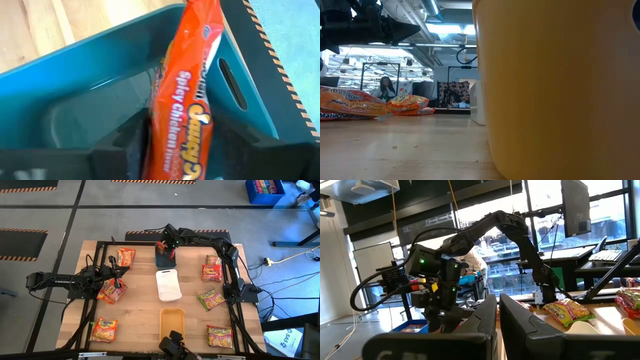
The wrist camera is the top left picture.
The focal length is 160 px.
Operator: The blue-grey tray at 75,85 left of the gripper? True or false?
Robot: true
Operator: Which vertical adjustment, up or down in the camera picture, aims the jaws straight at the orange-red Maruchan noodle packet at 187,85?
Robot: up
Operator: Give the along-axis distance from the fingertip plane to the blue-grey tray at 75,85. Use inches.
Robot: 2.4 in
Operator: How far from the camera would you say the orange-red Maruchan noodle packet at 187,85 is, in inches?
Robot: 3.1 in
